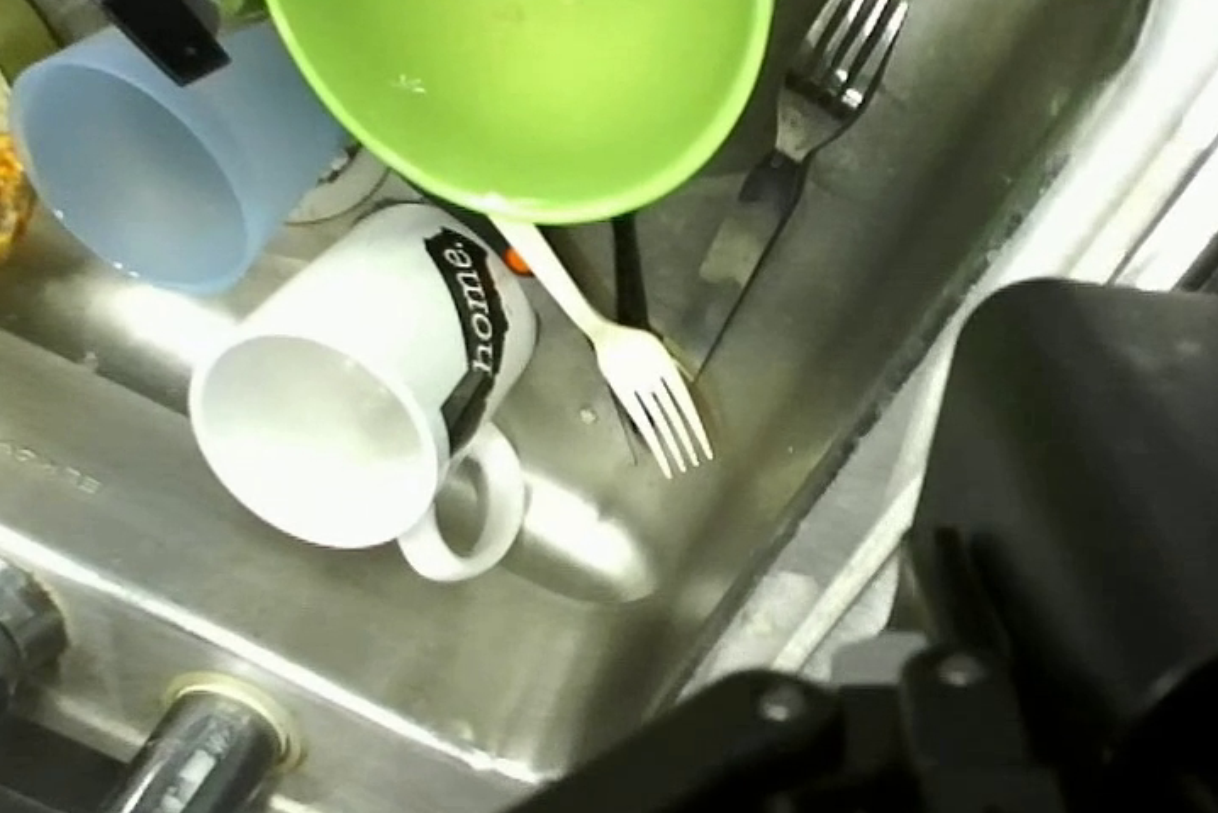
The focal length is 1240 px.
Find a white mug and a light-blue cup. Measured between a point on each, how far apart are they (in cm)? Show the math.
White mug: at (362, 375), depth: about 41.0 cm
Light-blue cup: at (173, 168), depth: about 43.4 cm
Gap across the image: about 10.4 cm
Depth gap = 43.4 - 41.0 = 2.4 cm
Total distance = sqrt(gap across the image^2 + depth gap^2) = sqrt(10.4^2 + 2.4^2) = 10.7 cm
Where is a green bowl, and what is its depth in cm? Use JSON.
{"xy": [519, 11], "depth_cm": 38.4}
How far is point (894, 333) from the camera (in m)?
0.340
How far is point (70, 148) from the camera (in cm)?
42.9
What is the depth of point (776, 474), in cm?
41.7
